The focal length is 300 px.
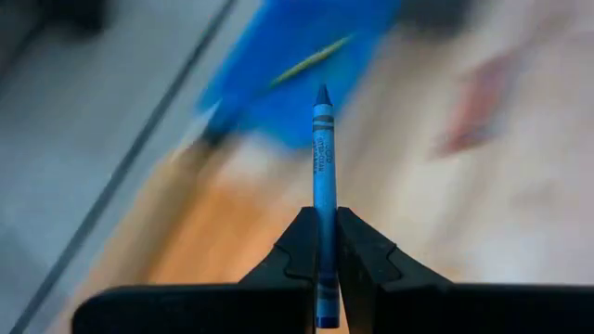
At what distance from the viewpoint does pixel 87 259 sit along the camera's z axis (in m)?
1.39

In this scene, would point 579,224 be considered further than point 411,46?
No

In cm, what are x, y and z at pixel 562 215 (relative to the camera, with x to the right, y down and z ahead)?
(18.9, 3.3, 21.3)

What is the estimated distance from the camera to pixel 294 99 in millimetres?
308

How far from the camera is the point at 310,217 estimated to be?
3.77 inches

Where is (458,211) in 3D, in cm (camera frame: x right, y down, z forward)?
(12.5, 3.3, 23.4)

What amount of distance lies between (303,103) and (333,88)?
0.03 metres

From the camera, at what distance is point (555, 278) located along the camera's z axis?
0.20 m

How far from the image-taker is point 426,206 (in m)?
0.24

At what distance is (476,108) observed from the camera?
0.812ft

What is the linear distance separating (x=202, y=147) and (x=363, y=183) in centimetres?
16.7

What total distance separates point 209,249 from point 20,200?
6.533ft

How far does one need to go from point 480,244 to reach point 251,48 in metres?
0.26

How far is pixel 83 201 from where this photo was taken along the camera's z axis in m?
1.50

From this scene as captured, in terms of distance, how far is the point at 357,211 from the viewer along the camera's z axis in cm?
25.8

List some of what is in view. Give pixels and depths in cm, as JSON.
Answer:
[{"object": "blue crayon", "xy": [323, 147], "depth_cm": 10.4}]

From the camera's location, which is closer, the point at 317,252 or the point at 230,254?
the point at 317,252

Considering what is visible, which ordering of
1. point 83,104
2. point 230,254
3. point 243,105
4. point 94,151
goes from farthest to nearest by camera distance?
point 83,104
point 94,151
point 243,105
point 230,254
